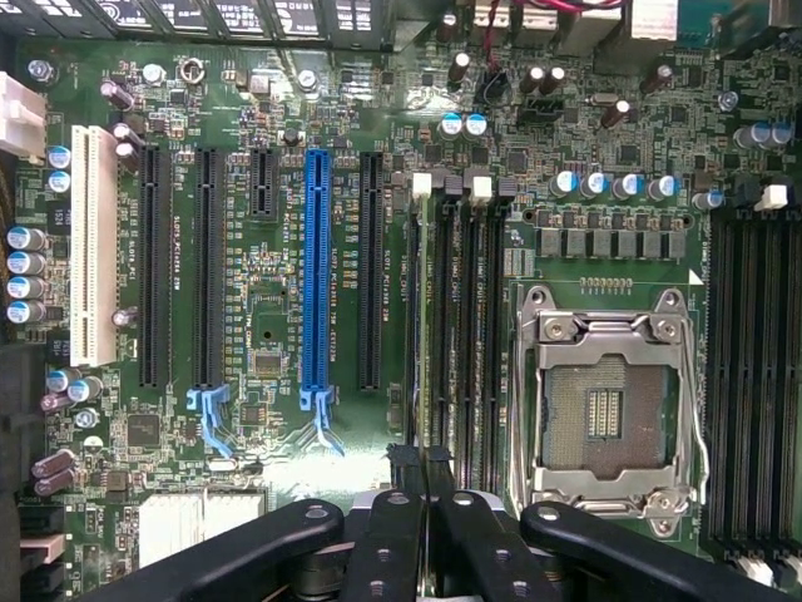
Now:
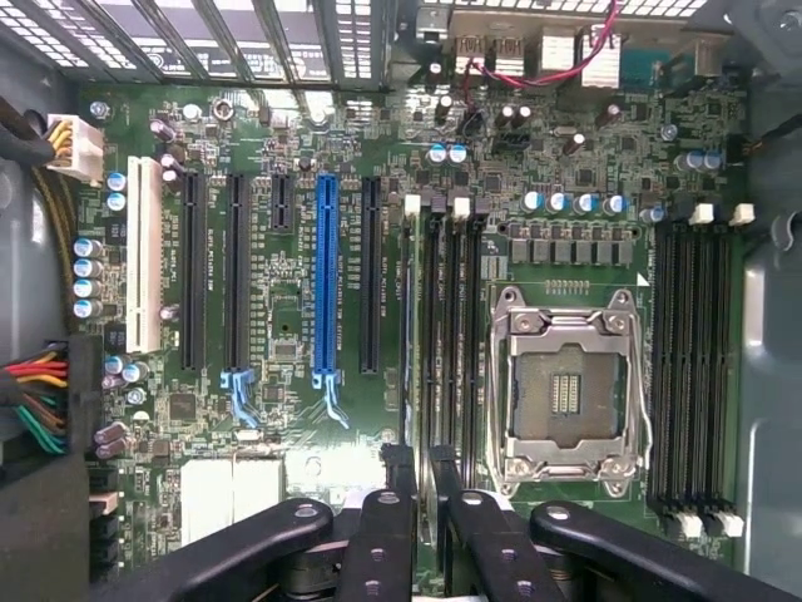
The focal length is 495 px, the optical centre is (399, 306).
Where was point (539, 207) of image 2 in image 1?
[573, 190]
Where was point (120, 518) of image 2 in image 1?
[68, 566]
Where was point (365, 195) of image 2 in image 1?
[364, 174]
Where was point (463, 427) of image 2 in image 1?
[481, 454]
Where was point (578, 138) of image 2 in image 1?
[621, 106]
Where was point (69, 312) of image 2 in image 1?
[4, 317]
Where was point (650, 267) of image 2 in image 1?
[705, 263]
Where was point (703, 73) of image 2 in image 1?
[779, 23]
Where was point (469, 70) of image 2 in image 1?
[490, 22]
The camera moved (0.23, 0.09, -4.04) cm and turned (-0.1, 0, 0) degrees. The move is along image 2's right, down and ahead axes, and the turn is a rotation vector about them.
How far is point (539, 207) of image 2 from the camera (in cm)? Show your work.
Same point in image 1: (573, 190)
Lens distortion: small
Corrected for the turn = (573, 190) rotated by (0.1, 0, 0) degrees = (573, 189)
Shift in x = 573 - 539 = 34 px
Pixels from centre = 573 - 399 = 174 px
Depth = (focal length * move right - pixels from centre * move ahead) / shift = (495 * 0.23 - 174 * (-4.04)) / 34 = (113.85 - (-702.96)) / 34 = 816.81 / 34 = 24.0 cm
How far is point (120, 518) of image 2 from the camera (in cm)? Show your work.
Same point in image 1: (68, 566)
Lens distortion: small
Corrected for the turn = (68, 566) rotated by (0.1, 0, 0) degrees = (68, 565)
Shift in x = 68 - 120 = -52 px
Pixels from centre = 68 - 399 = -331 px
Depth = (focal length * move right - pixels from centre * move ahead) / shift = (495 * 0.23 - (-331) * (-4.04)) / (-52) = (113.85 - 1337.24) / (-52) = -1223.39 / (-52) = 23.5 cm
